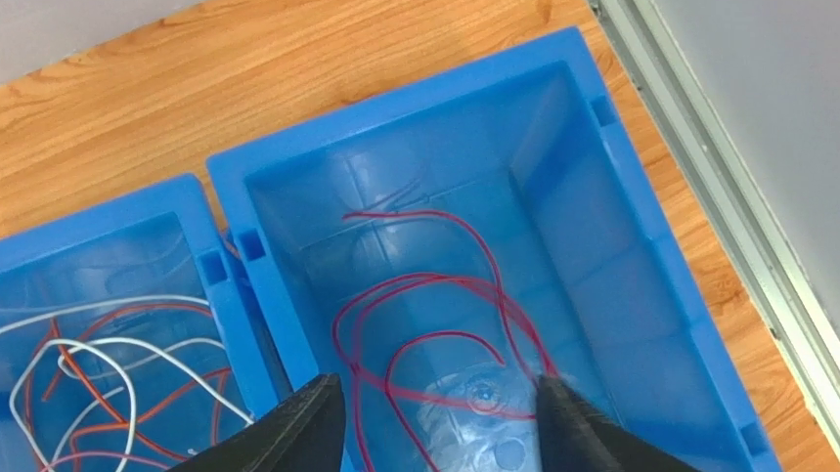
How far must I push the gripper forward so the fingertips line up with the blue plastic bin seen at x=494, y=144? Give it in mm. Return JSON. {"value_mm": 175}
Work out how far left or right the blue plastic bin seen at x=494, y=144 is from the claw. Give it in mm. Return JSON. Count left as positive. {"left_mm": -26}
